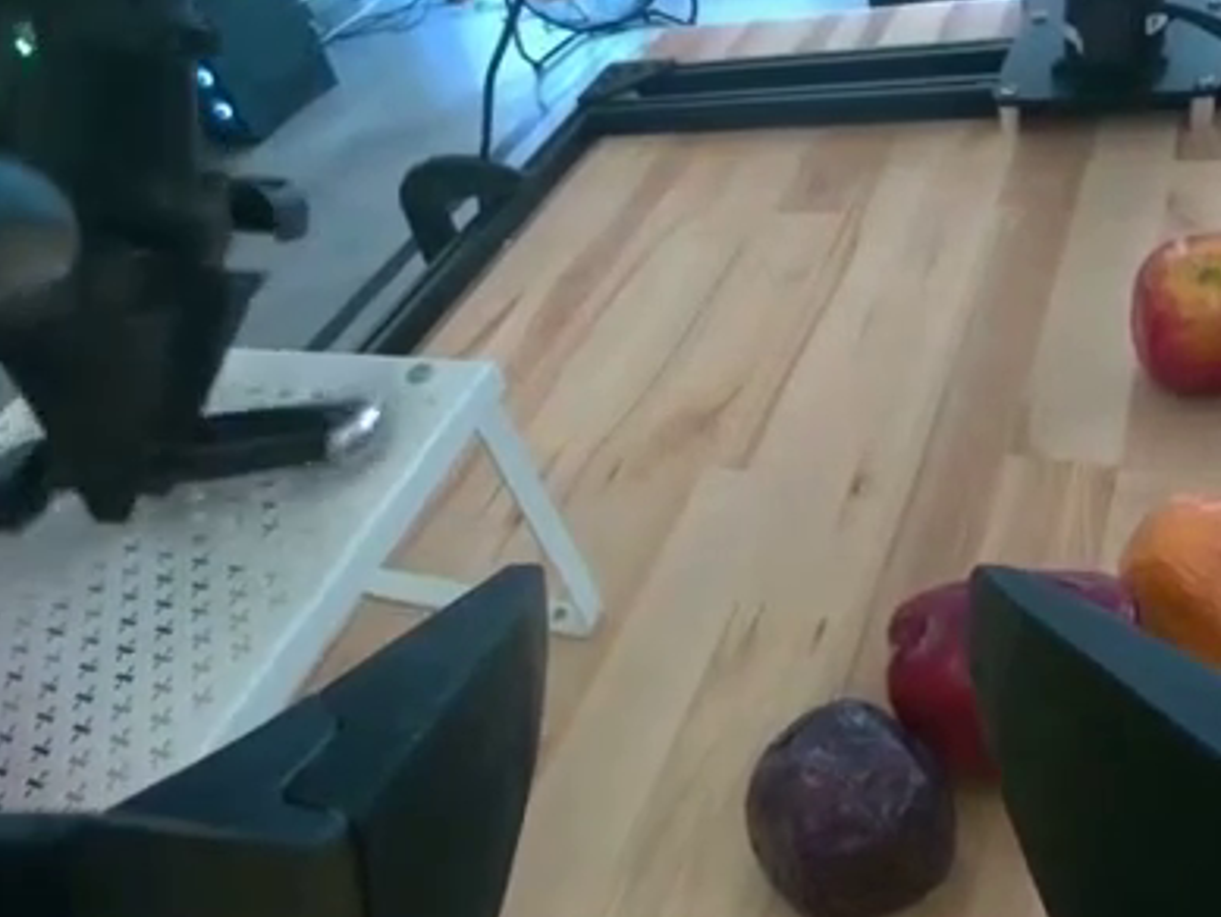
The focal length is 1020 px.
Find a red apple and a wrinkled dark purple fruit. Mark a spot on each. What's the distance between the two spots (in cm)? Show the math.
Red apple: at (1216, 287), depth ≈ 40.5 cm
Wrinkled dark purple fruit: at (845, 799), depth ≈ 29.2 cm
Offset in the image plane ≈ 23.4 cm
Depth offset = 40.5 − 29.2 = 11.3 cm
Distance = √(offset in the image plane² + depth offset²) = √(23.4² + 11.3²) = 26.0 cm
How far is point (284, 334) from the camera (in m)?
2.43
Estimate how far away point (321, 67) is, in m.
3.65
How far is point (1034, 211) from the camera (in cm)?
56.6
